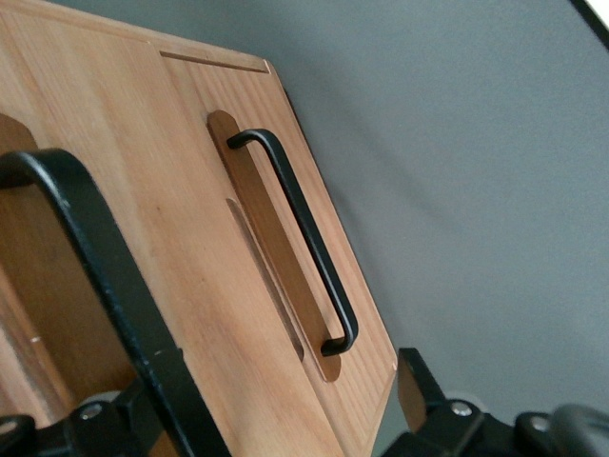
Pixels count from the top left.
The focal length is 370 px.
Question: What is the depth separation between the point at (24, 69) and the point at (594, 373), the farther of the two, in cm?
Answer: 19.2 centimeters.

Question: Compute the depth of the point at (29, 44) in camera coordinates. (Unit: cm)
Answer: 13.9 centimeters.

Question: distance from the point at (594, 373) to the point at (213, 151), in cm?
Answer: 37.5 centimeters.

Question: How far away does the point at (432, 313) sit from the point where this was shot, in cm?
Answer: 37.1 centimeters.

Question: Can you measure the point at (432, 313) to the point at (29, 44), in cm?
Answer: 36.3 centimeters.

